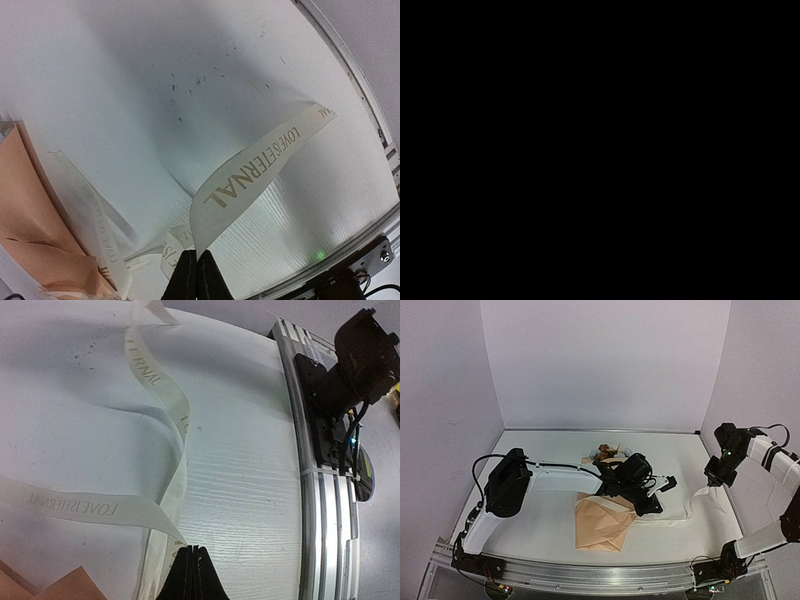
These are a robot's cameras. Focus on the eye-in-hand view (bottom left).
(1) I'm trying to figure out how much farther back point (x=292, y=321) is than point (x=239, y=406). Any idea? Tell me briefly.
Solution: By about 8.1 cm.
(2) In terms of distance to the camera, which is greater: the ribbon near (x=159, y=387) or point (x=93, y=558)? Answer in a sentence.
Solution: It would be the ribbon near (x=159, y=387).
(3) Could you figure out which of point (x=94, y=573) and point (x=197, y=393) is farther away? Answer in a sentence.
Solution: It's point (x=197, y=393).
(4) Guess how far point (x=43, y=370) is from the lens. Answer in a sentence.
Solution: The camera is 20.6 cm from point (x=43, y=370).
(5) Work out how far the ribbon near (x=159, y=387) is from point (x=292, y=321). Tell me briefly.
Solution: Straight line: 30.7 cm.
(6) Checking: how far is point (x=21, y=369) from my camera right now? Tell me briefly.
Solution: Roughly 19.9 cm from the viewpoint.
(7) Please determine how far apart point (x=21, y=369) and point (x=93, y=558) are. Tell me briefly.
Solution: Best guess: 24.3 cm.
